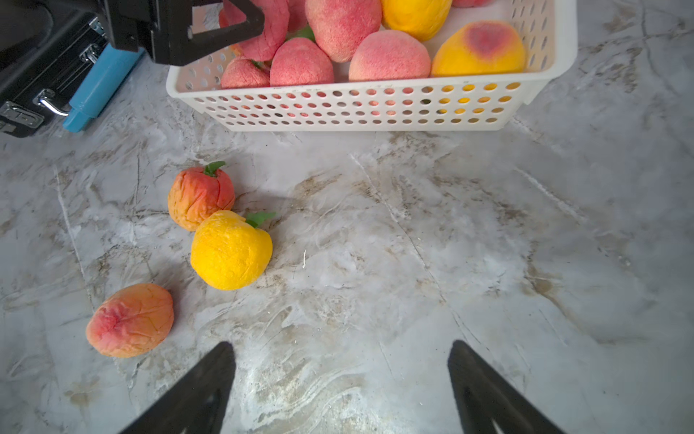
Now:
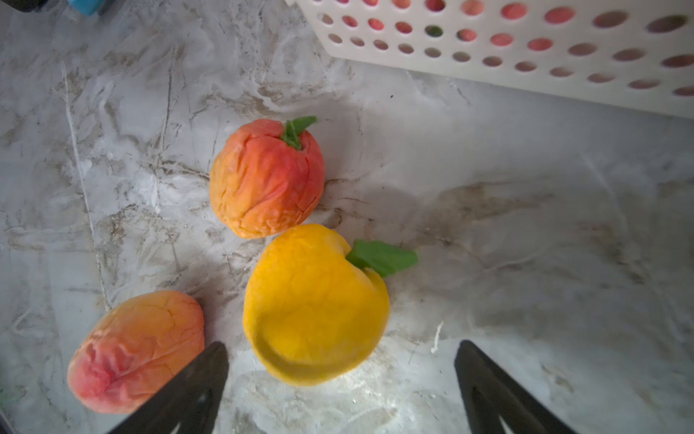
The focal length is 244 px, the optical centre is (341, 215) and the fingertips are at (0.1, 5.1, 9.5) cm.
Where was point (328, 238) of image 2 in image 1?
[233, 215]
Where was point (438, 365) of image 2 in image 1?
[307, 273]
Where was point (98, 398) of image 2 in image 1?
[109, 332]
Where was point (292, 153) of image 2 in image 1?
[208, 177]
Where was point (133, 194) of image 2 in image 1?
[115, 238]
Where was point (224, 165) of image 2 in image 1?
[174, 188]
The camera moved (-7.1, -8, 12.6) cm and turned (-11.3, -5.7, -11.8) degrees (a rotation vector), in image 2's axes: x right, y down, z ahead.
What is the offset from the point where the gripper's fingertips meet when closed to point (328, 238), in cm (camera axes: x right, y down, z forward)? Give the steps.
In image 1: (233, 215)
Lens distortion: small
Corrected for the turn = (233, 215) rotated by (11.3, 5.7, 11.8) degrees = (265, 148)
Parallax in y = 148 - 238 = -90 px
Pixels from centre = 148 - 215 = -67 px
Depth = (focal length * move down - pixels from centre * move ahead) / parallax = (244 * (-8) - (-67) * 12.6) / (-90) = (-1952 - (-844.2)) / (-90) = -1107.8 / (-90) = 12.3 cm
Right of the camera = (x - centre x) * depth / focal length = (328 - 341) * 12.3 / 244 = -0.7 cm
Down from the camera = (y - centre y) * depth / focal length = (238 - 215) * 12.3 / 244 = 1.2 cm
From the fingertips = (right, down, depth) - fingertips = (-0.7, 1.2, 12.3) - (0.1, 5.1, 9.5) = (-0.8, -3.9, 2.8) cm
Between the fingers? no
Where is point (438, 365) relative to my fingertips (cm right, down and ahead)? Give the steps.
In image 1: (307, 273)
Lens distortion: small
Corrected for the turn = (307, 273) rotated by (11.3, 5.7, 11.8) degrees = (326, 218)
Parallax in y = 218 - 365 = -147 px
Pixels from centre = 218 - 215 = 3 px
Depth = (focal length * move down - pixels from centre * move ahead) / parallax = (244 * (-8) - 3 * 12.6) / (-147) = (-1952 - 37.8) / (-147) = -1989.8 / (-147) = 13.5 cm
Right of the camera: about 5.4 cm
Down from the camera: about 7.7 cm
From the fingertips = (right, down, depth) - fingertips = (5.4, 7.7, 13.5) - (0.1, 5.1, 9.5) = (5.3, 2.6, 4.0) cm
Between the fingers? no
